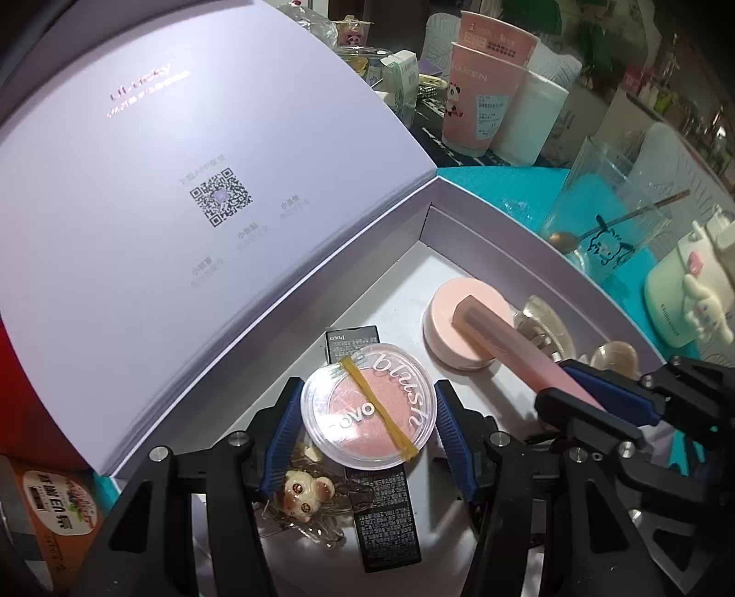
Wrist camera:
open lavender box (x, y): column 501, row 232
long pink tube (x, y): column 506, row 342
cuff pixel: not in frame
measured distance the spot at column 366, row 108 to the spot at column 183, row 483: 18.4cm
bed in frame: no
measured distance the black carton at column 386, row 519 to the spot at column 146, row 226: 14.8cm
round pink compact (x, y): column 461, row 293
